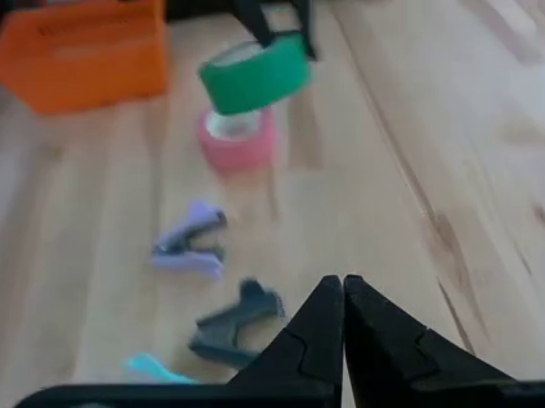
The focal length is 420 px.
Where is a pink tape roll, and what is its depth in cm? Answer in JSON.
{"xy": [239, 136], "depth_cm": 32.4}
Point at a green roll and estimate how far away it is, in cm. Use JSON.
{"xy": [253, 74], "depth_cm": 19.9}
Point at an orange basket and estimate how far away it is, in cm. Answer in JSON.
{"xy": [77, 56], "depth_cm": 35.8}
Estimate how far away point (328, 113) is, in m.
0.363
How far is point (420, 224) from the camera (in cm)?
28.2
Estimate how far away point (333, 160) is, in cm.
32.7
